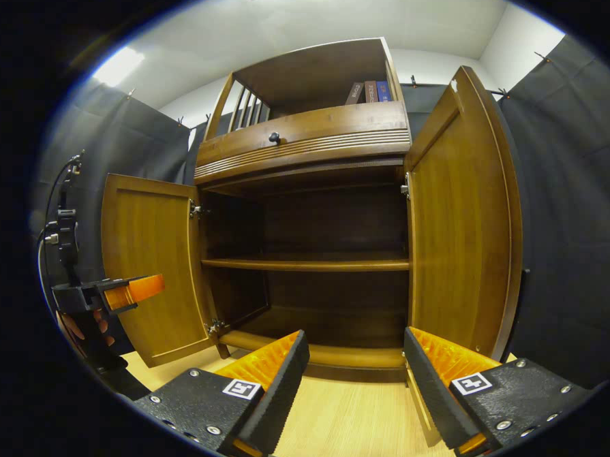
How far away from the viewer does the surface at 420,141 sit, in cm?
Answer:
~25.8 cm
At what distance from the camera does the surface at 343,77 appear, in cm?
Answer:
~69.9 cm
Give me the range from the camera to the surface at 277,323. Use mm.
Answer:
~729 mm
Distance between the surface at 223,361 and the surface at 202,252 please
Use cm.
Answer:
~42.6 cm
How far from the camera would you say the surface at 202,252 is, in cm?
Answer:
~59.8 cm
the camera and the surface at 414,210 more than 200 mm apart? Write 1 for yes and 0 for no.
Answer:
1
